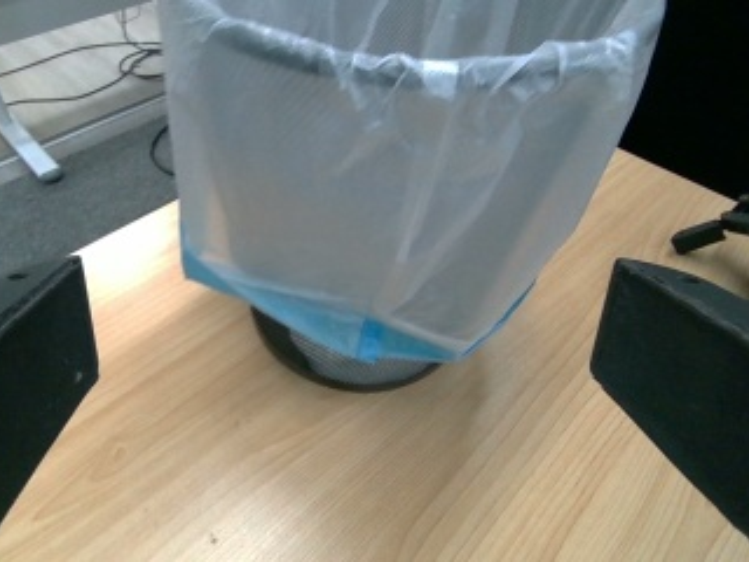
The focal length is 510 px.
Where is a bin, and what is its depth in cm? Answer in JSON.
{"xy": [396, 127], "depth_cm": 18.1}
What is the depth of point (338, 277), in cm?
26.1
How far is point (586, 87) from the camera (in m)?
0.180
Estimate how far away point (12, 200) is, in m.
1.465
